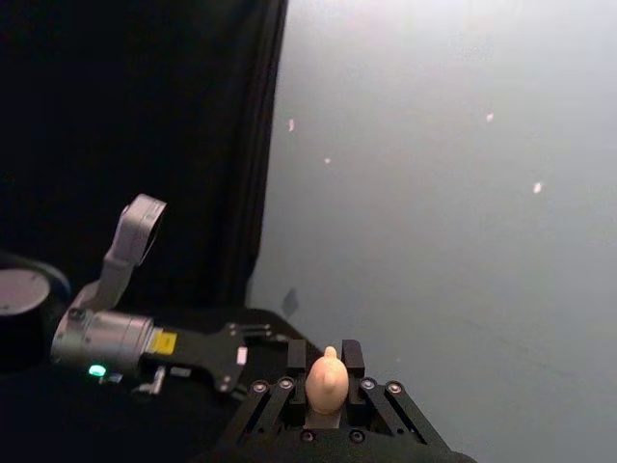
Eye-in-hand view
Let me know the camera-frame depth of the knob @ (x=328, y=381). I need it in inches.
It's roughly 6 in from the lens.

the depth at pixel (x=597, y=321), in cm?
Roughly 37 cm from the viewpoint.

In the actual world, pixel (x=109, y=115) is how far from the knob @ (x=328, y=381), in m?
About 0.89 m apart.

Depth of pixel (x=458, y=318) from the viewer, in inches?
About 20 in from the camera.

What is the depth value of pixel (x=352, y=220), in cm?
71 cm or so.

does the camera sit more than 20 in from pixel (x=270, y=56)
yes

